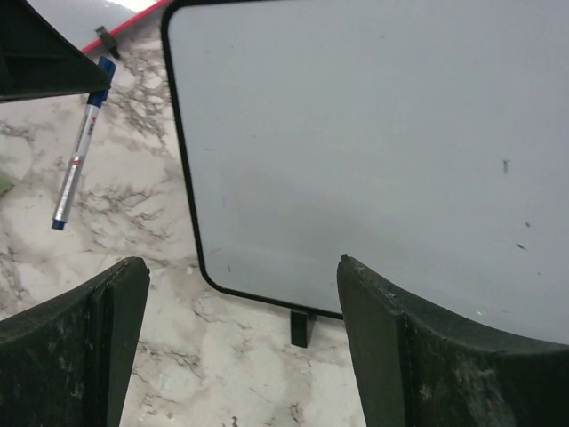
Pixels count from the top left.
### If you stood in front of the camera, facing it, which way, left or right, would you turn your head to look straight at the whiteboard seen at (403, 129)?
left

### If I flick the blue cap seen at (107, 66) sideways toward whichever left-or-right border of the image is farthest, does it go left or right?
right

